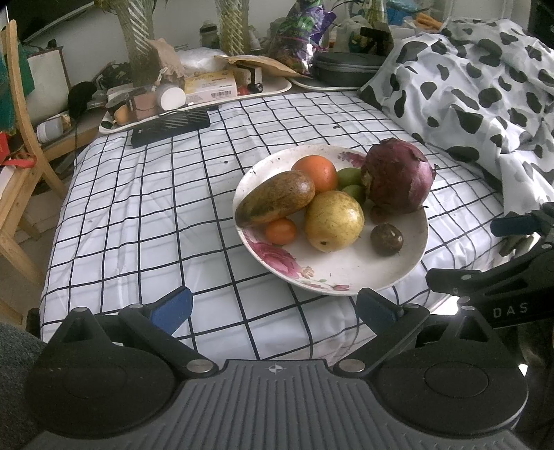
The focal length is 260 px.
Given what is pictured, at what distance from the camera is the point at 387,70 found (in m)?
0.440

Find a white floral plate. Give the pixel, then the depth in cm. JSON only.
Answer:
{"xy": [350, 273], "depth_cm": 22.7}

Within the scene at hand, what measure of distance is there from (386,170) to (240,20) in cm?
54.3

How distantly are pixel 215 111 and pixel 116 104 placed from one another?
0.227 meters

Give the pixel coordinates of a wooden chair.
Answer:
[26, 128]

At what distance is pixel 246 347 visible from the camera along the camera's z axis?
7.58 inches

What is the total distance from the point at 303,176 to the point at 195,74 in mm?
450

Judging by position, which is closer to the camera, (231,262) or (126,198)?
(231,262)

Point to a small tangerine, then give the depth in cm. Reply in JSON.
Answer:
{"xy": [280, 231], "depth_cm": 23.5}

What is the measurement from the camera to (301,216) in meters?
0.264

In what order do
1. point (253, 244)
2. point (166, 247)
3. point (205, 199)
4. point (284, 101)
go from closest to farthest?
1. point (253, 244)
2. point (166, 247)
3. point (205, 199)
4. point (284, 101)

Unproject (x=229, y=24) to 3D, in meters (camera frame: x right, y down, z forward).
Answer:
(-0.110, -0.493, 0.463)

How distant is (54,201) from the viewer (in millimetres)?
722

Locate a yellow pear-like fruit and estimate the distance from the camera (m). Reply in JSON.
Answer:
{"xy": [334, 221], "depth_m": 0.208}

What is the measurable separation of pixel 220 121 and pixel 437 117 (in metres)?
0.407

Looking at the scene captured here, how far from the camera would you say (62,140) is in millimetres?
621

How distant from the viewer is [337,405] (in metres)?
0.046

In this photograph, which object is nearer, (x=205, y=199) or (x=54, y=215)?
(x=205, y=199)

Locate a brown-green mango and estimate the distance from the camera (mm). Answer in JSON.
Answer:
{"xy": [275, 203], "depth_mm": 215}

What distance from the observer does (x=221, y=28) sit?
18.76 inches

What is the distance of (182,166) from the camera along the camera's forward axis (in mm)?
343

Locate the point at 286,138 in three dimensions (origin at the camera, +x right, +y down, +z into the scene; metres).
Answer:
(0.018, -0.143, 0.384)

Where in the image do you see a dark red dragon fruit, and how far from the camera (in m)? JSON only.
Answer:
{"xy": [396, 175], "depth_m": 0.211}
